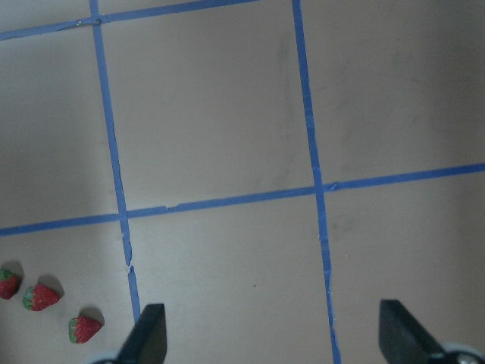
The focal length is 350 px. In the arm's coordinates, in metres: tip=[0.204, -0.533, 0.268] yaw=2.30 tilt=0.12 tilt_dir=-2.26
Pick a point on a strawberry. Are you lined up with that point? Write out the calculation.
Strawberry: at (39, 296)
Spot straight below the gripper: (260, 233)
Gap right in the picture ≈ -0.267 m
Gap up in the picture ≈ -0.068 m
Picture right, in the arm's axes = (cos(yaw), sin(yaw)) = (cos(2.30), sin(2.30)) = (-0.666, 0.746)
Picture up, in the arm's axes = (-sin(yaw), cos(yaw)) = (-0.746, -0.666)
Move = gap right × picture right + gap up × picture up = -0.267 × (-0.666, 0.746) + (-0.068) × (-0.746, -0.666) = (0.229, -0.154) m
Goal = tip + move = (0.204, -0.533) + (0.229, -0.154) = (0.433, -0.687) m
Length of the move = √(0.229² + (-0.154)²) = 0.276 m
Lined up (within 0.02 m)? 0.276 ≥ 0.02, so no
